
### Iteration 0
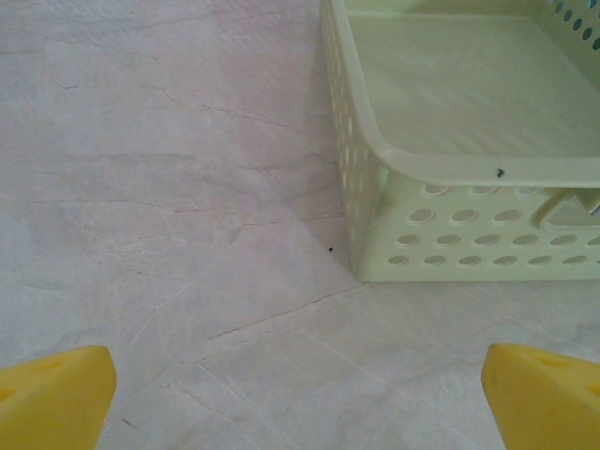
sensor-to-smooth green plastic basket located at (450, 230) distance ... 0.13 m.

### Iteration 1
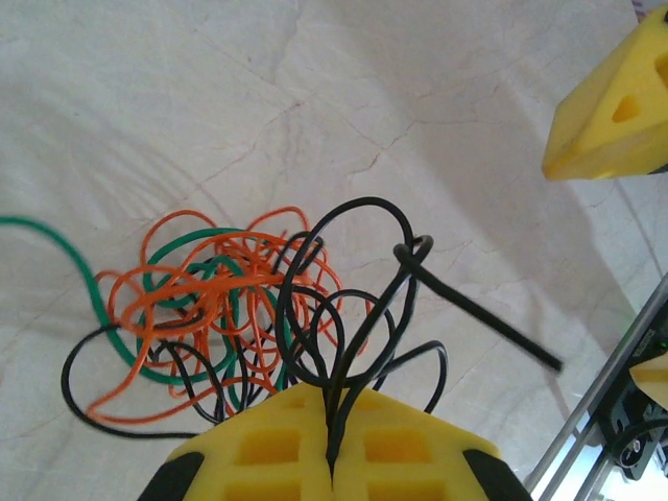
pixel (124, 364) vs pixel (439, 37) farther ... Pixel (439, 37).
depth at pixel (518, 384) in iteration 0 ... 0.08 m.

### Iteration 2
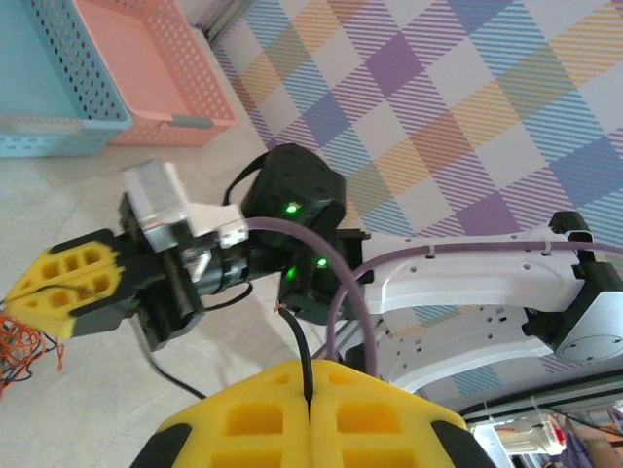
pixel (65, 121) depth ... 0.39 m.
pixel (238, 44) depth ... 0.89 m.
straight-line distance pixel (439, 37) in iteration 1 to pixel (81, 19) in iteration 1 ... 0.22 m.
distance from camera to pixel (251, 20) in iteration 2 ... 0.86 m.
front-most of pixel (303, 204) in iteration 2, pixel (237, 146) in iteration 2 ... Pixel (303, 204) in iteration 2.
